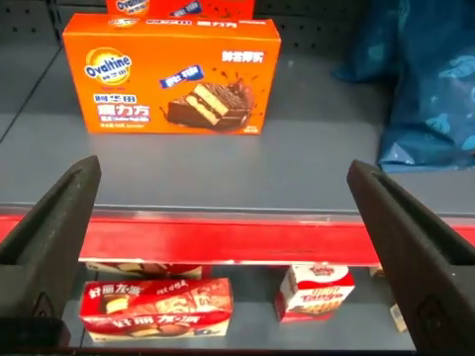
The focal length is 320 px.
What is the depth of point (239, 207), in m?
0.27
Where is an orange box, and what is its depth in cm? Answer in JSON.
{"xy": [172, 75], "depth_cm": 28.5}
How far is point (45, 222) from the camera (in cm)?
8.7
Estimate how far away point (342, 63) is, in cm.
45.3
